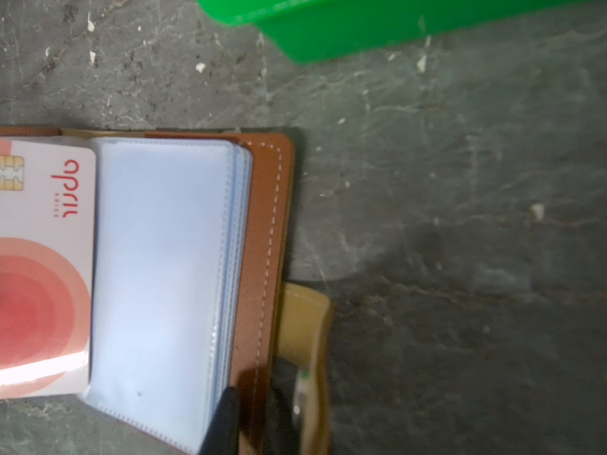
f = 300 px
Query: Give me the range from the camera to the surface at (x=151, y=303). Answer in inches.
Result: 3.8 in
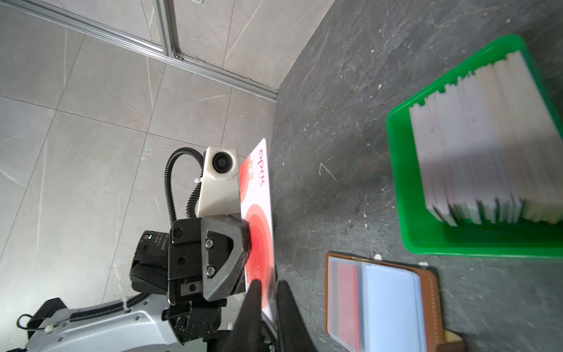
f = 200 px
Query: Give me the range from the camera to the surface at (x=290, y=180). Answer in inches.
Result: 20.4 in
